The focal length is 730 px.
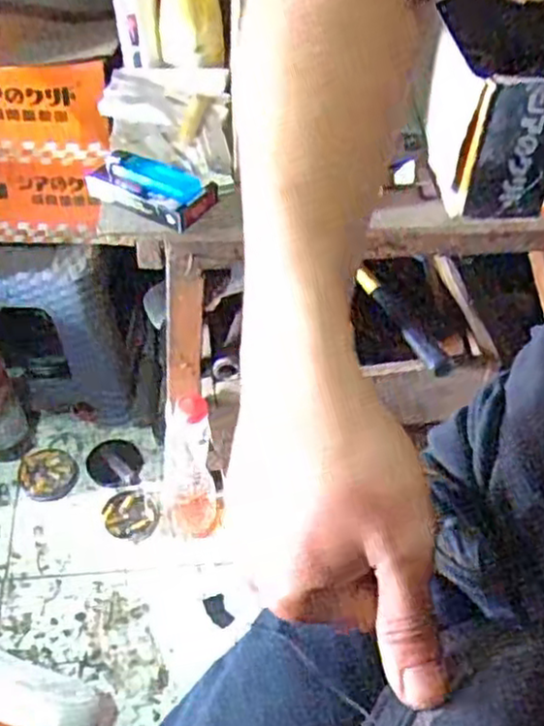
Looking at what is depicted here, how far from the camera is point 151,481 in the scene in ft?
3.058

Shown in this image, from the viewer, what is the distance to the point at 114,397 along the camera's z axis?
3.247ft

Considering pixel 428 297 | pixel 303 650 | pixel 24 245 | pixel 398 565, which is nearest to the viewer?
pixel 398 565

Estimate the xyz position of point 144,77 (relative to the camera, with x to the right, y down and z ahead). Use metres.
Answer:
(-0.126, -0.282, 0.728)

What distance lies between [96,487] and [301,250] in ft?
2.317

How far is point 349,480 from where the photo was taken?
0.268m

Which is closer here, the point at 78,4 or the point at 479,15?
the point at 479,15

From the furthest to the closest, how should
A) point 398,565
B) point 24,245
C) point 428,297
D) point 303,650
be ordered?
point 24,245 > point 428,297 > point 303,650 > point 398,565

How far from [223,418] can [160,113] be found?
0.307 meters

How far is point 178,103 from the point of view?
70.2cm

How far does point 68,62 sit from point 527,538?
2.059 feet

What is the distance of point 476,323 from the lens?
77.9 cm

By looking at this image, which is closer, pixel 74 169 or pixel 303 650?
pixel 303 650

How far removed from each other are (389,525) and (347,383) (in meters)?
0.055

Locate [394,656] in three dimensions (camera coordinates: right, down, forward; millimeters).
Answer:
(45, 109, 269)

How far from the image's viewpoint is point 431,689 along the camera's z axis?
26.3cm

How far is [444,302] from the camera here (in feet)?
2.514

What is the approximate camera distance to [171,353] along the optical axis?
72.5 centimetres

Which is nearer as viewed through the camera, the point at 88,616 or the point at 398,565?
the point at 398,565

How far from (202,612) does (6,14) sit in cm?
71.9

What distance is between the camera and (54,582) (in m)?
0.838

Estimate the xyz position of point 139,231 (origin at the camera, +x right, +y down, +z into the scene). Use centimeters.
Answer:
(-10.4, -10.3, 57.0)

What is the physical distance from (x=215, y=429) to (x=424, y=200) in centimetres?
32.0
